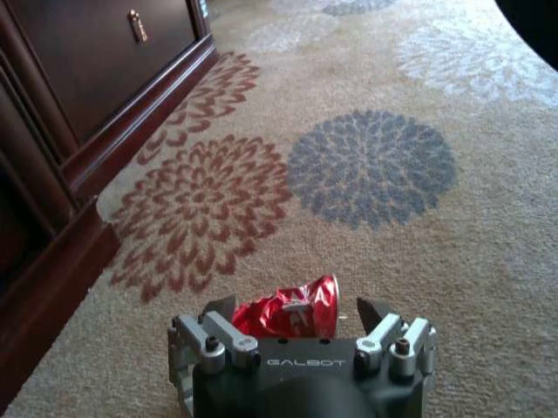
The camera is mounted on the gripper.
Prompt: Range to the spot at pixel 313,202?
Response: 39.6 cm

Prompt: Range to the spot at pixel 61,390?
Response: 29.0 cm

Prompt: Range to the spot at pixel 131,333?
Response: 31.8 cm

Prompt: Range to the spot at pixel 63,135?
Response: 47.6 cm

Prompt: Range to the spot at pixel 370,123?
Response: 50.2 cm

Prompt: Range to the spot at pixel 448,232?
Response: 32.0 cm

